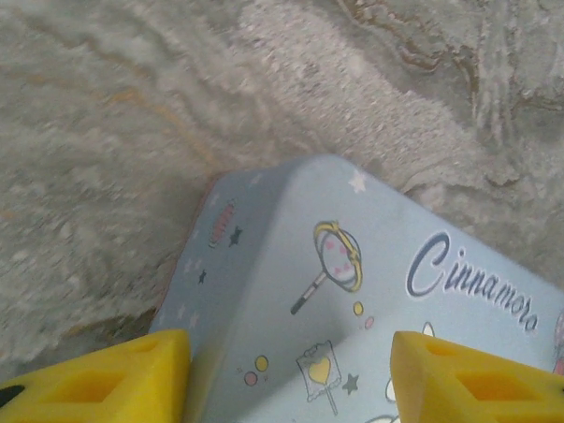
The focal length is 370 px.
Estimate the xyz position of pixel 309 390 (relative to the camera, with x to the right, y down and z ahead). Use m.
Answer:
(0.007, 0.046, 0.093)

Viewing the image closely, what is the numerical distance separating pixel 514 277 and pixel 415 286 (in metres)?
0.056

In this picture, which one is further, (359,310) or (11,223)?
(11,223)

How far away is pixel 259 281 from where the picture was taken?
0.277 feet

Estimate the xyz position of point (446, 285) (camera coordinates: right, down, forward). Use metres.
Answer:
(0.054, 0.024, 0.118)

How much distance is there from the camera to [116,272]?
0.141 metres

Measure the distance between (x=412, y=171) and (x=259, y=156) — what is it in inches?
3.88

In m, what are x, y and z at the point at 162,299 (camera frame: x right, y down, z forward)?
(-0.049, 0.036, 0.150)

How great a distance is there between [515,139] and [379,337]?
230 millimetres

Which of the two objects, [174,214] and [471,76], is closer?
[174,214]

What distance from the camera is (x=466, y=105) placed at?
233 mm

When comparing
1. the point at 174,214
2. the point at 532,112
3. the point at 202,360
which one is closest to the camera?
the point at 202,360

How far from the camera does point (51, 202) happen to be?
0.130 m

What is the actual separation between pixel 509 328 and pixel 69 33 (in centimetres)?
19.5

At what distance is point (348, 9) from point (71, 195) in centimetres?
15.5

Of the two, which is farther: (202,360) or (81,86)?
(81,86)

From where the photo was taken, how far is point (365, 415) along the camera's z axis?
103mm

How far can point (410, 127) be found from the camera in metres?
0.211

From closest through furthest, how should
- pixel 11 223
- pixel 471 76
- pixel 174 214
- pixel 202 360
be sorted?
pixel 202 360
pixel 11 223
pixel 174 214
pixel 471 76

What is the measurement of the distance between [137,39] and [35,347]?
0.119 metres

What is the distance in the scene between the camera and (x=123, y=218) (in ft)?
0.465

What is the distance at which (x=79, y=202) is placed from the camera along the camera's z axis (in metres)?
0.134

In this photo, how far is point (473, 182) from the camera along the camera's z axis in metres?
0.242
